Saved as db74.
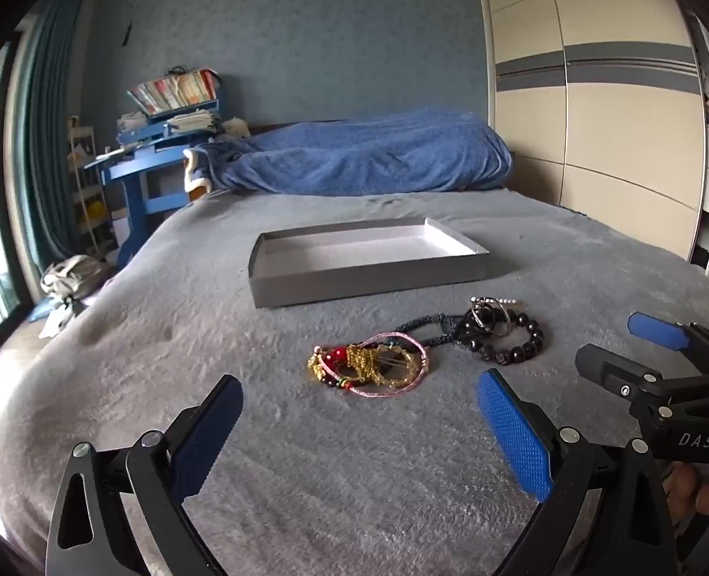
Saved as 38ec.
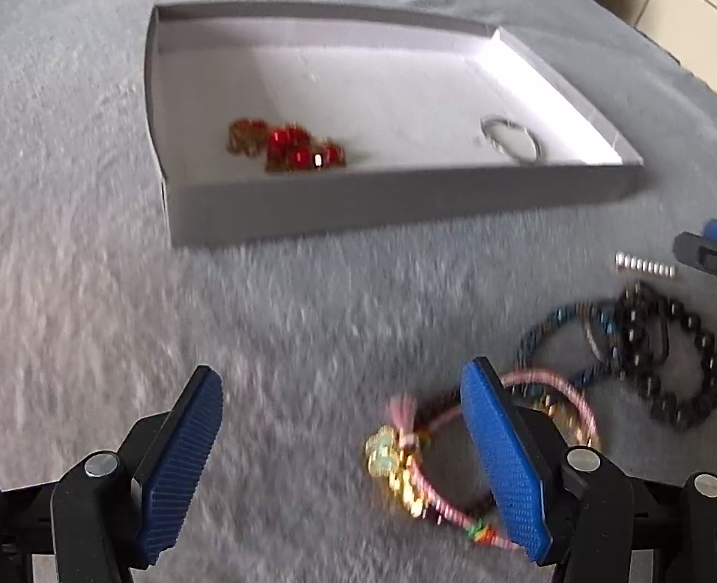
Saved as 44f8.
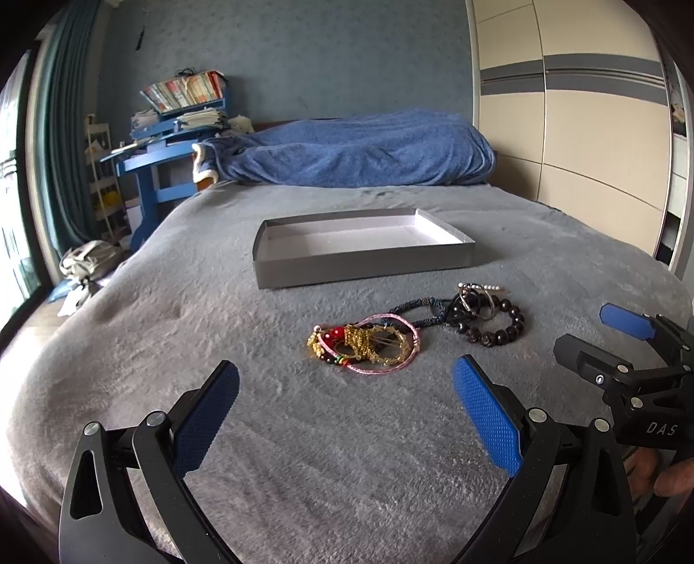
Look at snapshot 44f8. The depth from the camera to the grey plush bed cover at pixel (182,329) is 23.6 cm.
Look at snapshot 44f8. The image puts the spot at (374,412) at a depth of 16.1 cm.
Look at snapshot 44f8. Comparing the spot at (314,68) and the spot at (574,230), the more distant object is the spot at (314,68).
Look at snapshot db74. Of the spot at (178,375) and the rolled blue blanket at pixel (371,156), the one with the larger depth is the rolled blue blanket at pixel (371,156).
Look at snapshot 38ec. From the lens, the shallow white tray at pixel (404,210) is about 20.6 cm away.
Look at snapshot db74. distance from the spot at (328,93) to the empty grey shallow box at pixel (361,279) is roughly 182.4 cm
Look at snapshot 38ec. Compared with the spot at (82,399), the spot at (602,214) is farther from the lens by 13.9 cm.
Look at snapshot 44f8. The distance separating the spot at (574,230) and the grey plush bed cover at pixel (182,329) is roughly 89.4 cm.
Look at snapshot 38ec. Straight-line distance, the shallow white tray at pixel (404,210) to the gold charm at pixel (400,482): 11.8 cm.
